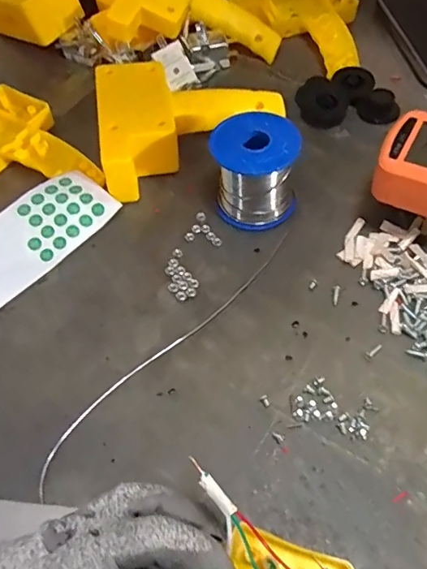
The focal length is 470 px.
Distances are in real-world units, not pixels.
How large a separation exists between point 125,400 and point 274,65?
0.365m

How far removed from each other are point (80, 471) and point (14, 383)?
0.074m

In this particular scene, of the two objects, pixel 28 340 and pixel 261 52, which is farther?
pixel 261 52

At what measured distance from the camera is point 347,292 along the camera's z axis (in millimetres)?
326

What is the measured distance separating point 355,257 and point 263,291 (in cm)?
7.2

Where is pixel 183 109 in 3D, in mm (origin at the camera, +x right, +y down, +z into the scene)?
(-24, -145, 399)

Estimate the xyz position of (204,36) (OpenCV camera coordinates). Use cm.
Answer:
(-0.9, -23.8, 46.2)

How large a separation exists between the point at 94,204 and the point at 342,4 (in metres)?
0.343

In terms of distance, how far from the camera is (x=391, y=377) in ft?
0.959

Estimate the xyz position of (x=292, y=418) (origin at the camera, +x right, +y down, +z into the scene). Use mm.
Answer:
(48, 81, 281)

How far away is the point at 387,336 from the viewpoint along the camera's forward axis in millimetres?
307

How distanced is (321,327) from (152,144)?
0.192 m

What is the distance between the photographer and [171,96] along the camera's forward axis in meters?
0.405

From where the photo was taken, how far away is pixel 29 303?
0.336 m

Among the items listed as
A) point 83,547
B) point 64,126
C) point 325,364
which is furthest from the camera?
point 64,126

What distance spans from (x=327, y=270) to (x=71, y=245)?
0.191m

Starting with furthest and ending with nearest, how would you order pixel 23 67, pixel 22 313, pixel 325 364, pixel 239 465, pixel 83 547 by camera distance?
pixel 23 67
pixel 22 313
pixel 325 364
pixel 239 465
pixel 83 547

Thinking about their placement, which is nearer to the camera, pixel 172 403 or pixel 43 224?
pixel 172 403

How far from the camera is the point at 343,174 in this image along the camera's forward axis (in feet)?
1.298

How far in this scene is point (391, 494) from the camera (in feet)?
0.840

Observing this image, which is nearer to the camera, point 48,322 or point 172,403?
point 172,403

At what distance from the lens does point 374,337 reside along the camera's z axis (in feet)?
1.009

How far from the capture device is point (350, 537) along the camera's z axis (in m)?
0.247
